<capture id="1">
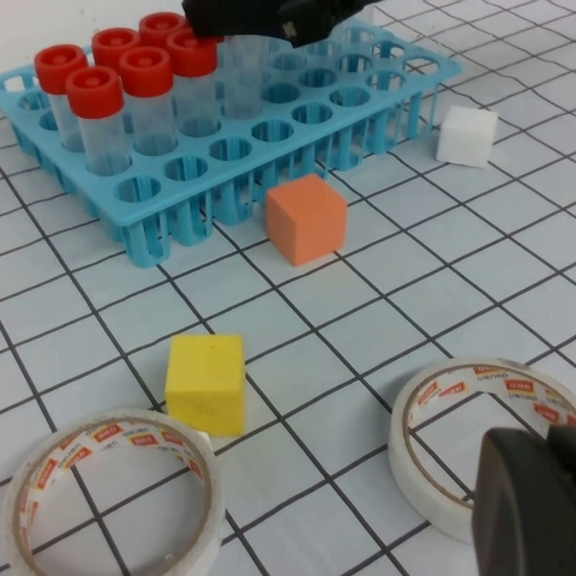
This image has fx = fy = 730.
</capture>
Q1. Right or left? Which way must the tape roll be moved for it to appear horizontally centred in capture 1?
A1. Left

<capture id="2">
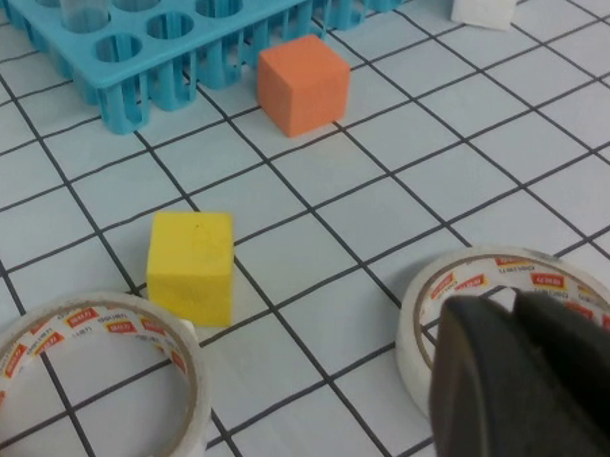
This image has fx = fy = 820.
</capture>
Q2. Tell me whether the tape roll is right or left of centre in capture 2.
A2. Left

